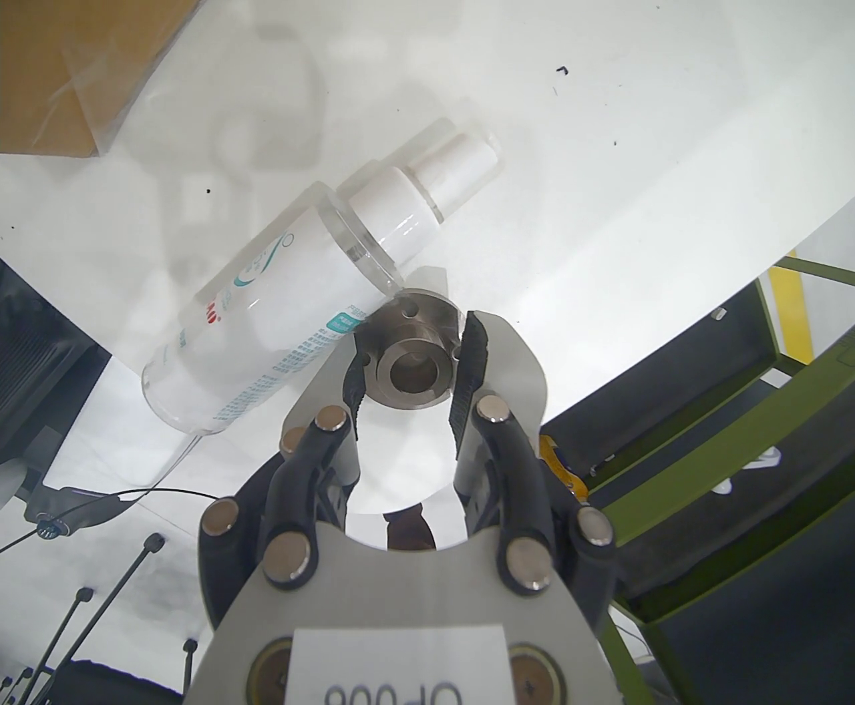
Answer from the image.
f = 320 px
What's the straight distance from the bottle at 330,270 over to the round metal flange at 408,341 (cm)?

4 cm.

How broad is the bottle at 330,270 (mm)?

36 mm.

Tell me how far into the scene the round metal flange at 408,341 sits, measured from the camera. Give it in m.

0.12 m.

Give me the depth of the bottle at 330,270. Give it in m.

0.09 m.

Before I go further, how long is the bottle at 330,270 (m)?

0.14 m.

